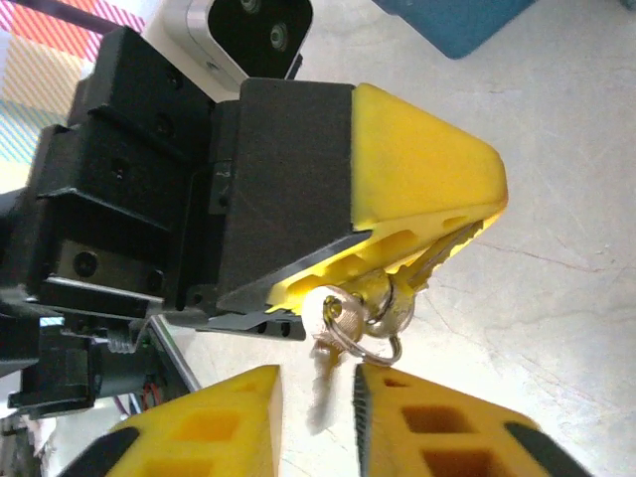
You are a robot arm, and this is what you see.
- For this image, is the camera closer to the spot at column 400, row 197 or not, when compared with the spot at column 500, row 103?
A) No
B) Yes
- B) Yes
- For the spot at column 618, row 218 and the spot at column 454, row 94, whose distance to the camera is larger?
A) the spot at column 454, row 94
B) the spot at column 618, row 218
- A) the spot at column 454, row 94
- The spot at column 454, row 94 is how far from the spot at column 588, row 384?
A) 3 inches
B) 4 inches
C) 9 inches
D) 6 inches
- D) 6 inches
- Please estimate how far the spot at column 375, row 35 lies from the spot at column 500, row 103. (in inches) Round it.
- 4 inches.
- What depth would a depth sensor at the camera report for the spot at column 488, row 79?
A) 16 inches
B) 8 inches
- B) 8 inches
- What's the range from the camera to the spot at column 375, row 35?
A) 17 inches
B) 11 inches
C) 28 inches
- B) 11 inches
